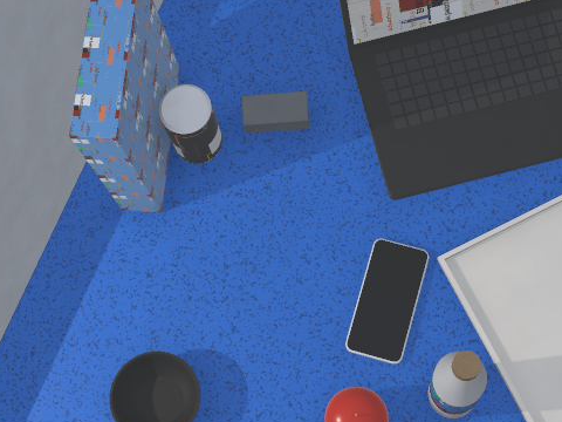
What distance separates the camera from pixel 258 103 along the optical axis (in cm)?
152.9

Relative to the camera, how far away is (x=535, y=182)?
4.936 ft

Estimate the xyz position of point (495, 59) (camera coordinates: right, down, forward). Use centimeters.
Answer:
(28.8, -20.3, 154.4)

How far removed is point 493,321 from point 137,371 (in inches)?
17.77

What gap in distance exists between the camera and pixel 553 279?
57.60 inches

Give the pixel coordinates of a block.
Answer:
(275,111)

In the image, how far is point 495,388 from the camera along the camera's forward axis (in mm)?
1433

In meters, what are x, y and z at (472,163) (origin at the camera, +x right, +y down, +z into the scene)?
(0.250, -0.062, 1.505)

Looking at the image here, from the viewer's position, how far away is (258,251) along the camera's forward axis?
59.28 inches

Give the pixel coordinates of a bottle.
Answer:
(457, 383)

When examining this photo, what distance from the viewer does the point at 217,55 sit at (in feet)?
5.21

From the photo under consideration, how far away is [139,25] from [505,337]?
58.9 cm

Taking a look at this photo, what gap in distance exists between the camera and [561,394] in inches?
55.97

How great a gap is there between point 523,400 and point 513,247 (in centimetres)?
19.4

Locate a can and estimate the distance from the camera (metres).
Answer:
(191, 123), 1.432 metres

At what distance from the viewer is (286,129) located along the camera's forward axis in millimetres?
1546

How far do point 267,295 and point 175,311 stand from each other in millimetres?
120
